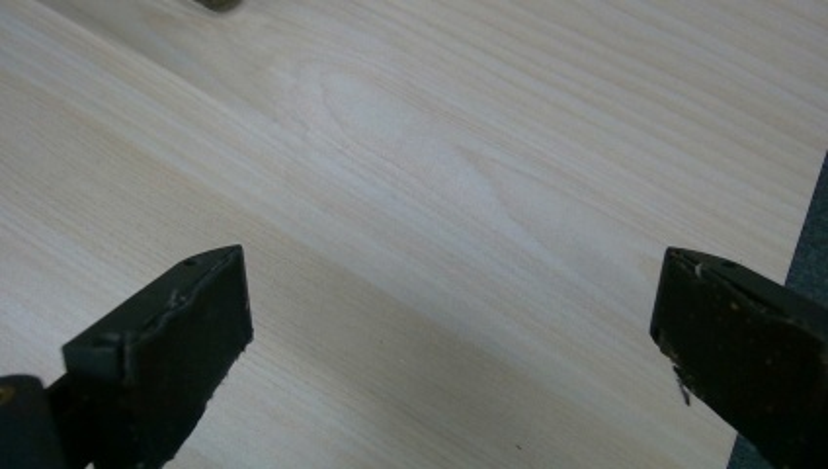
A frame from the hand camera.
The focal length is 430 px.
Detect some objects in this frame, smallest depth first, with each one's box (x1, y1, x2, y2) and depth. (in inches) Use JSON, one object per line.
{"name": "dark metal object", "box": [0, 246, 252, 469], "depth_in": 2.8}
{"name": "dark metal object", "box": [650, 248, 828, 469], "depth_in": 3.2}

